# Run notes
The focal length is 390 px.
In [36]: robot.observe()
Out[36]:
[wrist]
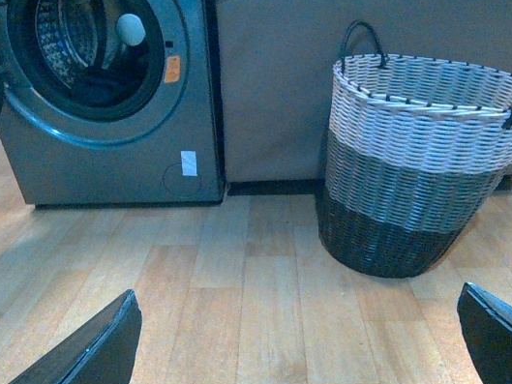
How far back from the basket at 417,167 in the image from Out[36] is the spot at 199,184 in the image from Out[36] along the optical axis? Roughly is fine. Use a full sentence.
The extra depth of the spot at 199,184 in the image from Out[36] over the basket at 417,167 in the image from Out[36] is 41 centimeters.
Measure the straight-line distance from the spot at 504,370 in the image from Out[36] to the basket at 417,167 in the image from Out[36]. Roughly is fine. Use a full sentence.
The actual distance between the spot at 504,370 in the image from Out[36] and the basket at 417,167 in the image from Out[36] is close to 69 centimeters.
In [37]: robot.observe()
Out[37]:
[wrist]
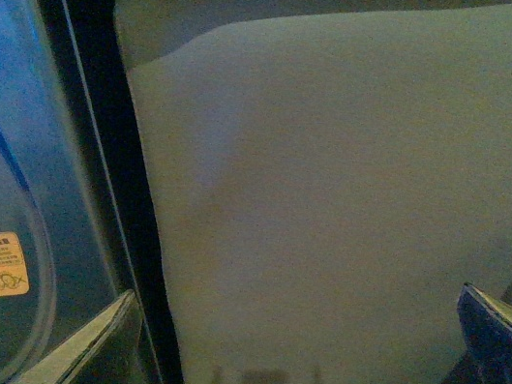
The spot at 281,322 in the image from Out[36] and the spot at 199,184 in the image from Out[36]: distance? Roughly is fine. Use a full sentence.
The distance of the spot at 281,322 in the image from Out[36] from the spot at 199,184 in the image from Out[36] is about 51 centimeters.
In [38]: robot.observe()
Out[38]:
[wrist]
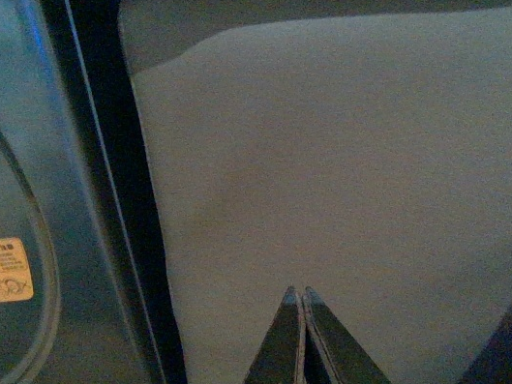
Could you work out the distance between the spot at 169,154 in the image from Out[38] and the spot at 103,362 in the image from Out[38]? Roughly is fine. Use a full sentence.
The distance from the spot at 169,154 in the image from Out[38] to the spot at 103,362 in the image from Out[38] is 19 centimeters.
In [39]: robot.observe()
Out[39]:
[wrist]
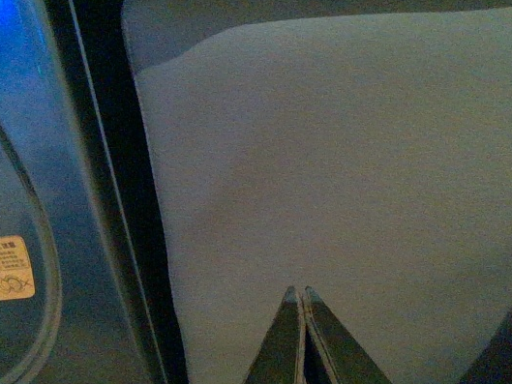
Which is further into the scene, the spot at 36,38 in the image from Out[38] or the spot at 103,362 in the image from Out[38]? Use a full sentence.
Out of the spot at 36,38 in the image from Out[38] and the spot at 103,362 in the image from Out[38], the one further from the camera is the spot at 103,362 in the image from Out[38].
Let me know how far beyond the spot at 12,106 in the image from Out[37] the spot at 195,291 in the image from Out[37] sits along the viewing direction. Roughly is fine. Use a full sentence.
Subtracting the depth of the spot at 12,106 in the image from Out[37] from that of the spot at 195,291 in the image from Out[37] gives 8 centimeters.
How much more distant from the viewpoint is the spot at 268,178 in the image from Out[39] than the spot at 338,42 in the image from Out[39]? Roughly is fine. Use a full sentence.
The spot at 268,178 in the image from Out[39] sits deeper in the scene than the spot at 338,42 in the image from Out[39], by 4 centimeters.
